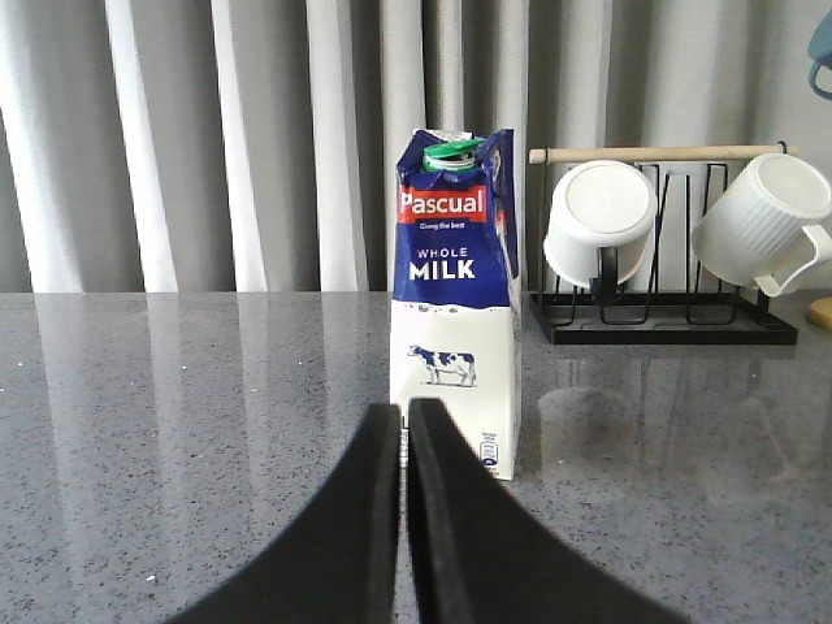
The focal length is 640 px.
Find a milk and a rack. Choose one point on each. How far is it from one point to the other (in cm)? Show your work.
Milk: pixel (459, 300), depth: about 35.0 cm
Rack: pixel (670, 312), depth: about 67.5 cm
Difference in the image plane: about 24.4 cm
Depth difference = 67.5 - 35.0 = 32.5 cm
Straight-line distance = sqrt(difference in the image plane^2 + depth difference^2) = sqrt(24.4^2 + 32.5^2) = 40.6 cm
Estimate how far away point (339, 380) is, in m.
0.527
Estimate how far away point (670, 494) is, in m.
0.363
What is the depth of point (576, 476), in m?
0.383
